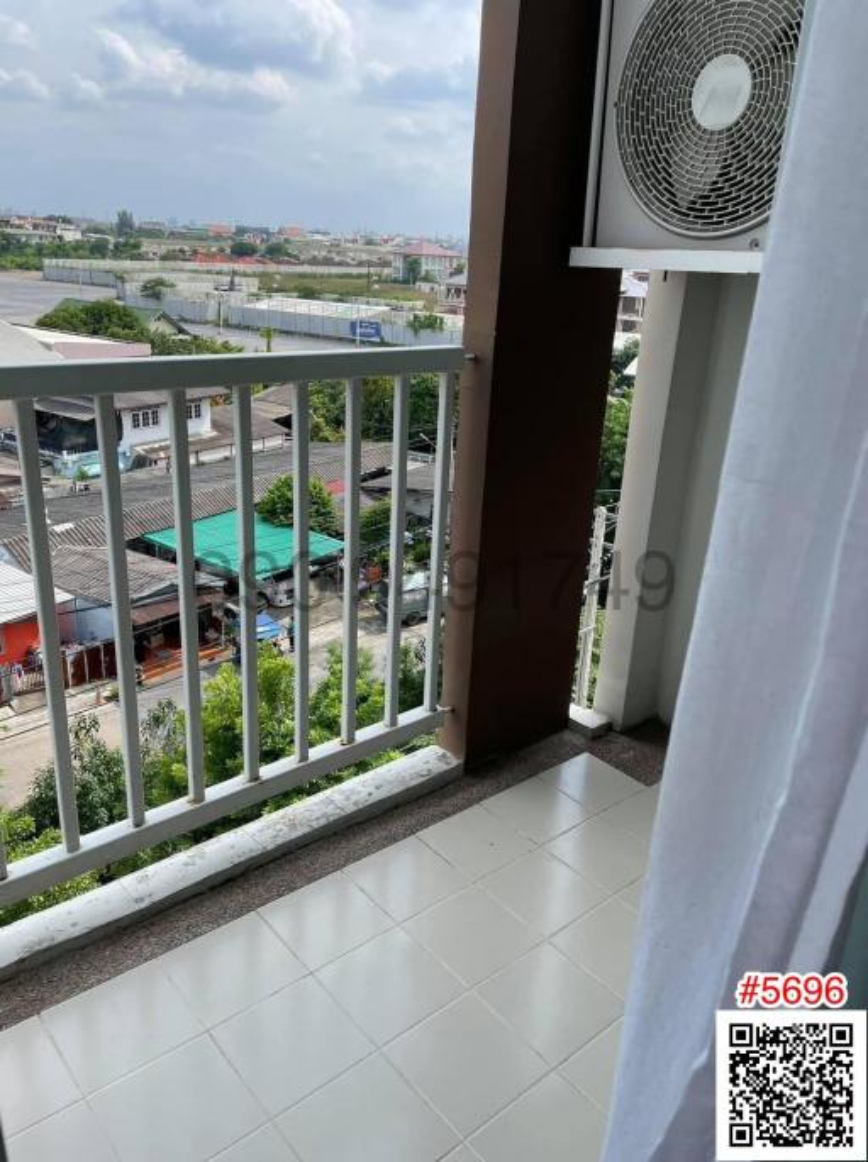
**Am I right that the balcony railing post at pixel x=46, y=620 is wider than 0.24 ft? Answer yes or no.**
no

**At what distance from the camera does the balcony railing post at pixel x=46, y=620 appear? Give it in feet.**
8.0 ft

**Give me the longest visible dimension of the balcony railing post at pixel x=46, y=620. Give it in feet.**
3.1 ft

